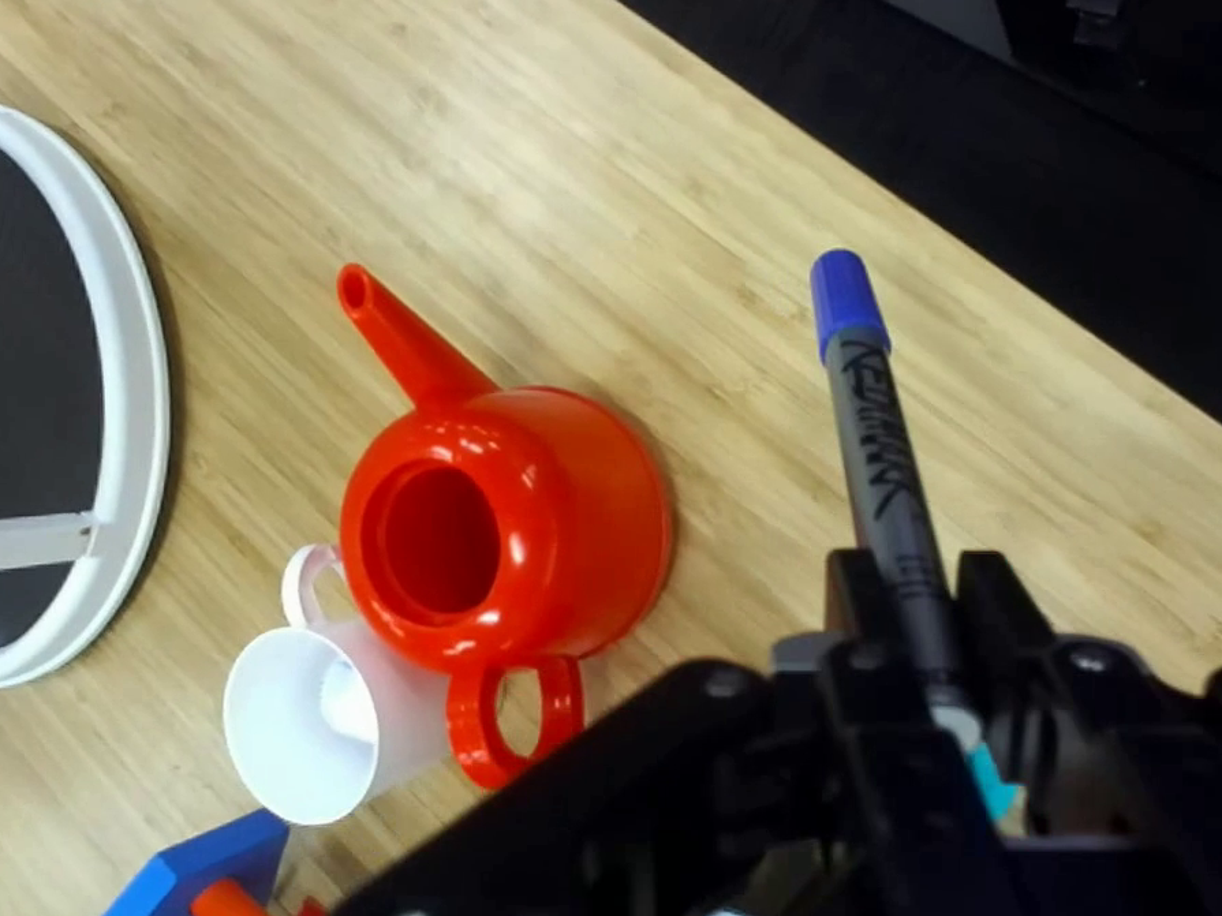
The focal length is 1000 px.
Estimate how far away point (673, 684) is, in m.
0.120
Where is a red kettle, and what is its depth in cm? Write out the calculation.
Location: (601, 526)
Edges: (353, 471), (659, 468)
Size in pixels = √((659 - 353)² + (471 - 468)²) = 306 px
Physical size ≈ 10.8 cm
Depth = focal length · physical size / size in pixels = 1000 · 10.8 / 306 = 35.3 cm
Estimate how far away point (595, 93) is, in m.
0.398
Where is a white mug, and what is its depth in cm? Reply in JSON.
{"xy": [303, 722], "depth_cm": 39.8}
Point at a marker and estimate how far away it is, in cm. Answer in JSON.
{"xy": [882, 423], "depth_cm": 19.1}
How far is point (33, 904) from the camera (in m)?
0.573
